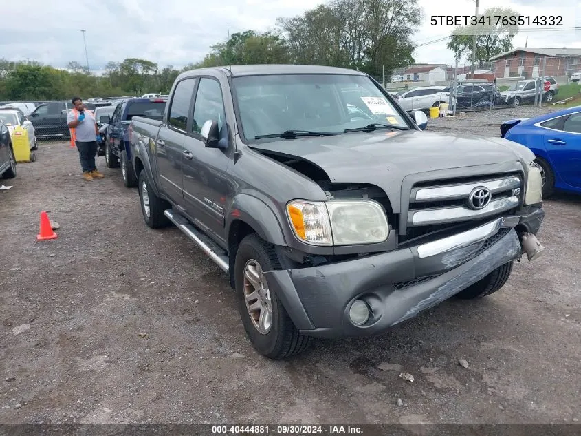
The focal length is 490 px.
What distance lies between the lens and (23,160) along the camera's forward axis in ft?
46.0

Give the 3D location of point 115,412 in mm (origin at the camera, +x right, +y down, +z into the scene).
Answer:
(-1026, 1140, 2875)

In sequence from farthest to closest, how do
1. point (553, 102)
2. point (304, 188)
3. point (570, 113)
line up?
point (553, 102) → point (570, 113) → point (304, 188)

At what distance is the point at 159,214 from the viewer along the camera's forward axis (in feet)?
21.0

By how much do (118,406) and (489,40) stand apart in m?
82.4

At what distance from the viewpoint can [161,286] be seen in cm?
475

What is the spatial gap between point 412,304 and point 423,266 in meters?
0.23

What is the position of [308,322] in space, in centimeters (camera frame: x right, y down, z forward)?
(10, 59, 278)

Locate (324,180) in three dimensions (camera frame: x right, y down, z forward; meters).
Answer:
(0.21, -0.23, 3.01)

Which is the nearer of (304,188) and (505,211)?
(304,188)

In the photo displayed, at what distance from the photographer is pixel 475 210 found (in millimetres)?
2980

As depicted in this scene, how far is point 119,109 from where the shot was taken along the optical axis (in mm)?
10422

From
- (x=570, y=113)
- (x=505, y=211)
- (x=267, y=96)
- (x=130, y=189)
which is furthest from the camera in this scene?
(x=130, y=189)

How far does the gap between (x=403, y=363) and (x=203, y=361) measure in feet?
4.47

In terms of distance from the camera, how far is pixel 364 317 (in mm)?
2781

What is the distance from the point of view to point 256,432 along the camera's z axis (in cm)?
268

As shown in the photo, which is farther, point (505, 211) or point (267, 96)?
point (267, 96)

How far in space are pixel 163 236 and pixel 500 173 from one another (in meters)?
4.45

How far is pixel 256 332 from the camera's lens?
337 cm

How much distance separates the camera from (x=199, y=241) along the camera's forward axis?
14.7ft

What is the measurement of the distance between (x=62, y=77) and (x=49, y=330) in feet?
195

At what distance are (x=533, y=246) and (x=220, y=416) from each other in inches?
92.8
